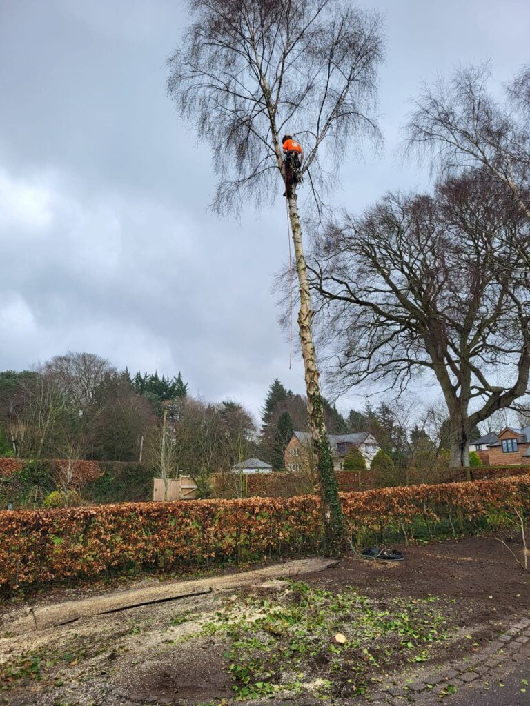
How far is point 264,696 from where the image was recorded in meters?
2.94

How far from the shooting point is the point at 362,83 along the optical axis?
891 centimetres

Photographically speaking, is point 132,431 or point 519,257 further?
point 132,431

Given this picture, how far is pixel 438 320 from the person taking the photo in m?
16.9

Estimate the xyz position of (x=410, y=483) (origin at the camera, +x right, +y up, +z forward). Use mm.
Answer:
(4555, -4081, 14594)

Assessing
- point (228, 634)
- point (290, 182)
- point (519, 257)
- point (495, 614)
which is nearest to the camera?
point (228, 634)

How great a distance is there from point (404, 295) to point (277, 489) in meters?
8.82

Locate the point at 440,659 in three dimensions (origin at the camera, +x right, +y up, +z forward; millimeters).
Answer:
(1321, -2307, 3518)

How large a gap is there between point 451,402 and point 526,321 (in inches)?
270

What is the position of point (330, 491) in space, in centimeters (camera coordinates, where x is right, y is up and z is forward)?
(98, -206, 694)

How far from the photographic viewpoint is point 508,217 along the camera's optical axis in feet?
31.9

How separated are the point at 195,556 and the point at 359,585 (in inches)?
111

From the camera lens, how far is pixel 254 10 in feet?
27.6

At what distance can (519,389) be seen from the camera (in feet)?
54.1

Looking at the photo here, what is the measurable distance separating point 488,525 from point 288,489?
277 inches

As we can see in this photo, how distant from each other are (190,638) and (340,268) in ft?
51.3

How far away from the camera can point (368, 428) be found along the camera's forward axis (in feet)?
74.3

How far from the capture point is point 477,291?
11.6 meters

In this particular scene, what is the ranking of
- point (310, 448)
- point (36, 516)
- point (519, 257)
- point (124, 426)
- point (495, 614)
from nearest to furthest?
point (495, 614) → point (36, 516) → point (519, 257) → point (310, 448) → point (124, 426)

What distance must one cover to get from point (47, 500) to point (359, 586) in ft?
48.6

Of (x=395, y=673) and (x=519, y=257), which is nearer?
(x=395, y=673)

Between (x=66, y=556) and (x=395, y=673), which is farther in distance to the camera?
(x=66, y=556)

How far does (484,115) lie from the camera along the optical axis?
11.4 m
